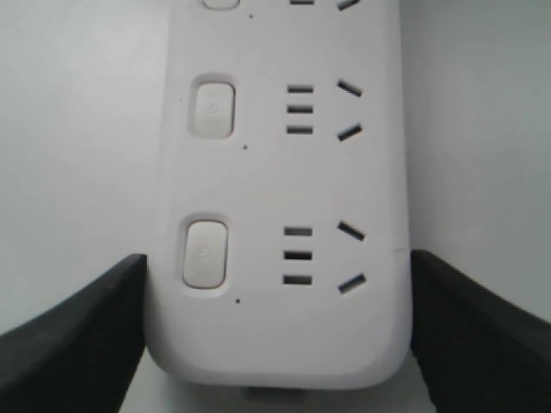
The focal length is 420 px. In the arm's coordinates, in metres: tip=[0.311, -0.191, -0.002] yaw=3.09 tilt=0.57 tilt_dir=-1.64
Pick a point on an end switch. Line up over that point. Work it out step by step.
End switch: pixel (205, 253)
Where the gripper would land: (278, 297)
Gap right in the picture ~ -0.018 m
Gap up in the picture ~ 0.012 m
Picture right, in the arm's axes = (cos(yaw), sin(yaw)) = (cos(3.09), sin(3.09)) = (-0.999, 0.052)
Picture up, in the arm's axes = (-sin(yaw), cos(yaw)) = (-0.052, -0.999)
Move = gap right * picture right + gap up * picture up = -0.018 * (-0.999, 0.052) + 0.012 * (-0.052, -0.999) = (0.017, -0.013) m
Goal = tip + move = (0.311, -0.191) + (0.017, -0.013) = (0.328, -0.204) m
Length of the move = sqrt(0.017**2 + (-0.013)**2) = 0.021 m
Lined up before moving (within 0.02 m)? 0.021 >= 0.02, so no
